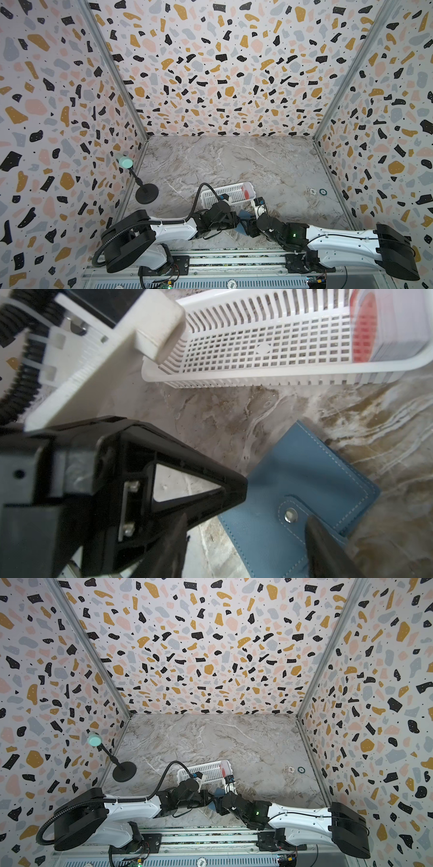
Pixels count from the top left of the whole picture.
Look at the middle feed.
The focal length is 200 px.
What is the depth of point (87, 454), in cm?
7.2
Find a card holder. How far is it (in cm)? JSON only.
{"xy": [298, 471], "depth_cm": 15.6}
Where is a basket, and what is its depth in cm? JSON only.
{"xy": [242, 297], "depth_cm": 21.7}
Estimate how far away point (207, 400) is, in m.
0.235
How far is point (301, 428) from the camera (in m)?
0.166
